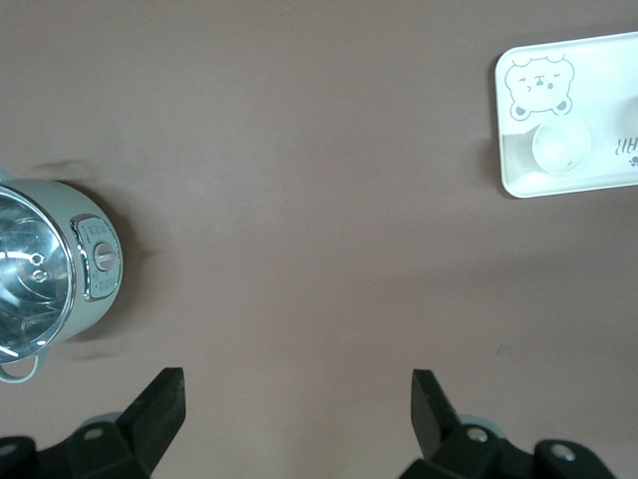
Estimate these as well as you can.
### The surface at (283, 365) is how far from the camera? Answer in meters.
0.642 m

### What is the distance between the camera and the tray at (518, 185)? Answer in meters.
0.594 m

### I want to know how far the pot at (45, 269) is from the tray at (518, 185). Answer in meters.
0.724 m

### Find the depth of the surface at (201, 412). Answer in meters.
0.655 m

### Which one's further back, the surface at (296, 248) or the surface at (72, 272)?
the surface at (296, 248)

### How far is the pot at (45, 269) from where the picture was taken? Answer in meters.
0.564 m

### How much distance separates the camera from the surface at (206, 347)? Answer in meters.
0.640 m

